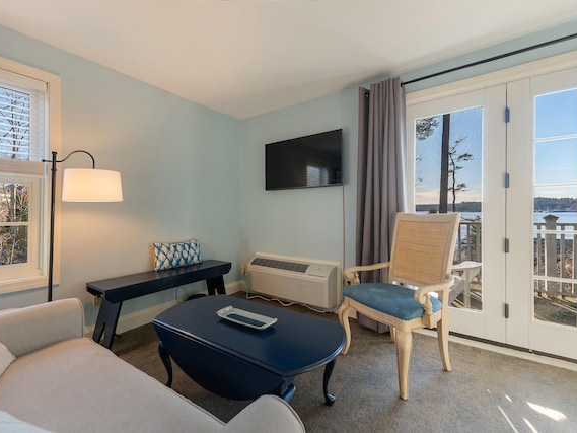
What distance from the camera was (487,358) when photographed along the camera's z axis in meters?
2.08

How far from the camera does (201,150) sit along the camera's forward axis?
10.5 feet

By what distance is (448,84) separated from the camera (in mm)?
2373

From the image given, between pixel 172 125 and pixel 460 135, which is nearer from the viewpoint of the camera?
pixel 460 135

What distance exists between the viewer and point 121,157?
2458mm

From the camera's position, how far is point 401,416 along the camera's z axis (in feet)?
4.90

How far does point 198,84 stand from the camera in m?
2.71

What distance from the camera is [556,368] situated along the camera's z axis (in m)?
1.95

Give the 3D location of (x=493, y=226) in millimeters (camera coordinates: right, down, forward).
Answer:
(1670, 83, 2263)

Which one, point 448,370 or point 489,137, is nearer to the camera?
point 448,370

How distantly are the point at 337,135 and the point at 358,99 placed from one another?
40cm

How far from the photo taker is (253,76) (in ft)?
8.51

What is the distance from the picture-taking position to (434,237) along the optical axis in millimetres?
2068

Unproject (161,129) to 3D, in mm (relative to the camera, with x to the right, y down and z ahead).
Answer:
(-1353, -927, 2782)

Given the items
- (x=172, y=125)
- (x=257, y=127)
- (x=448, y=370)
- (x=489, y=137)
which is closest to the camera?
(x=448, y=370)

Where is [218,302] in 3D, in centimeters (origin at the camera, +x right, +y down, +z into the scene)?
(-51, 62, 192)

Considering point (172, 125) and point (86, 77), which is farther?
point (172, 125)

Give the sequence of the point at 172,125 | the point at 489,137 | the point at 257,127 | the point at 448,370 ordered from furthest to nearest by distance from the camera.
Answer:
the point at 257,127
the point at 172,125
the point at 489,137
the point at 448,370

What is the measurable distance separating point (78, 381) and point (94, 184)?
131 centimetres

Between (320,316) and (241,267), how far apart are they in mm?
1364

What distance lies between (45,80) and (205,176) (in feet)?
5.35

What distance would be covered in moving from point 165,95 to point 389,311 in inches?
116

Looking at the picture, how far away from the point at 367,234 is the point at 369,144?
0.87 meters
